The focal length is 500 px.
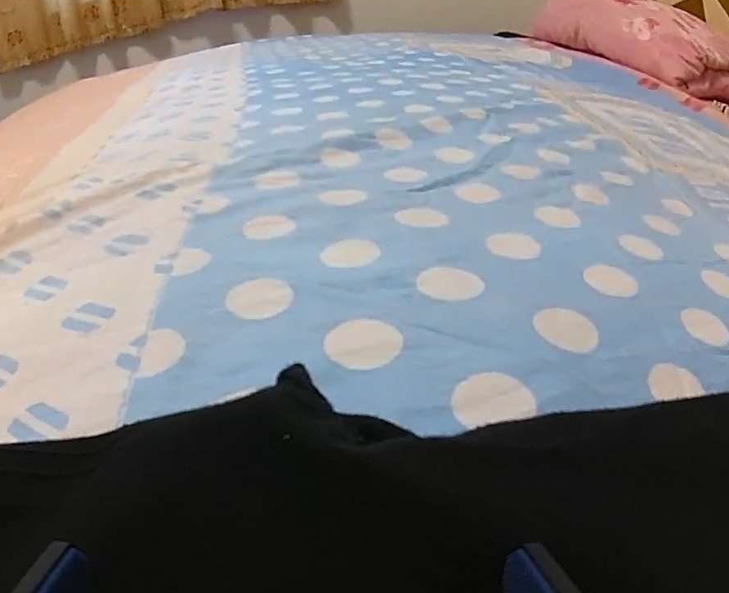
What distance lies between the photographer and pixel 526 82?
2.167ft

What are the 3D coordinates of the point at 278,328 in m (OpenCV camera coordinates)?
(-0.035, 0.013, 0.203)

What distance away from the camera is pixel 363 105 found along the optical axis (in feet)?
1.678

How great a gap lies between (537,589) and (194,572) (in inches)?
3.07

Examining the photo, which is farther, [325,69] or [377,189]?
[325,69]

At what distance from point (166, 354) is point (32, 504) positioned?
3.31 inches

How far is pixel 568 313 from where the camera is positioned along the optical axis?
0.212 m

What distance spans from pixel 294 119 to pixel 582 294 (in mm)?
342

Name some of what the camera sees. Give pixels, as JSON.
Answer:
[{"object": "pink pillow", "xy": [652, 37]}]

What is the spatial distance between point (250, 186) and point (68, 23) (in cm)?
204.5

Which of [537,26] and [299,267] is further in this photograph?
[537,26]

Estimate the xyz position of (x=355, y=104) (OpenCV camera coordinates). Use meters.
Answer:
(-0.004, -0.209, 0.514)

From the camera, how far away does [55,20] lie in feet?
5.248

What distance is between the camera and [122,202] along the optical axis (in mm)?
323

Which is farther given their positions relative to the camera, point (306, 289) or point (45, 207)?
point (45, 207)

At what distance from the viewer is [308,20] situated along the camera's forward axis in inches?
75.99

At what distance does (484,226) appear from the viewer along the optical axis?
276 mm

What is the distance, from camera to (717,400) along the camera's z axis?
15.7cm
